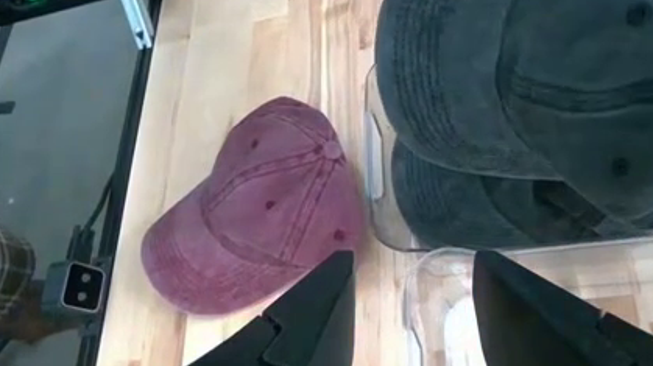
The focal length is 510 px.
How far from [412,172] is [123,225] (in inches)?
13.24

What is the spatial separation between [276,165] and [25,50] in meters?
2.55

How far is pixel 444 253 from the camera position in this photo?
0.44 meters

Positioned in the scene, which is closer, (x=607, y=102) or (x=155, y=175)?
(x=607, y=102)

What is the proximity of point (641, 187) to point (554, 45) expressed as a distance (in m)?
0.07

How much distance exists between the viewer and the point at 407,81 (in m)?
0.28

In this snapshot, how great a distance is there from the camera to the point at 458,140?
28.0cm

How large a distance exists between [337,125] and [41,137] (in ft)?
6.68

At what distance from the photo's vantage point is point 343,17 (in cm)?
59.9

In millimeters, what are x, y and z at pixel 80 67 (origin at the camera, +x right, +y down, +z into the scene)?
(-1068, -505, 2295)

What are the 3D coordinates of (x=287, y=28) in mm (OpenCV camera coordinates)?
(-46, -189, 621)

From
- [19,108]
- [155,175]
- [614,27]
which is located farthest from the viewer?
[19,108]

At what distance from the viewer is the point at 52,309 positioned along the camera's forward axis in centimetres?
49.4

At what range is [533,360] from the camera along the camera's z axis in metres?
0.07

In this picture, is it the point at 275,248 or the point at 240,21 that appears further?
the point at 240,21

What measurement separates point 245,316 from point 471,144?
0.30 m

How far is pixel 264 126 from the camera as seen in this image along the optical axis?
18.24 inches

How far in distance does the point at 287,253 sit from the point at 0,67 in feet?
8.63

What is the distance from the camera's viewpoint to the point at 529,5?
0.22 m

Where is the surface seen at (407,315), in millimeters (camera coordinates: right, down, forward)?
(71, 114, 428)

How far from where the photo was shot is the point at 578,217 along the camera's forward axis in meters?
0.34

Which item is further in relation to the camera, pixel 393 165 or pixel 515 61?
pixel 393 165

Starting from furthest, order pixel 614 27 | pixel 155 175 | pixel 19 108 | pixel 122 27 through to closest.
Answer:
pixel 19 108, pixel 122 27, pixel 155 175, pixel 614 27
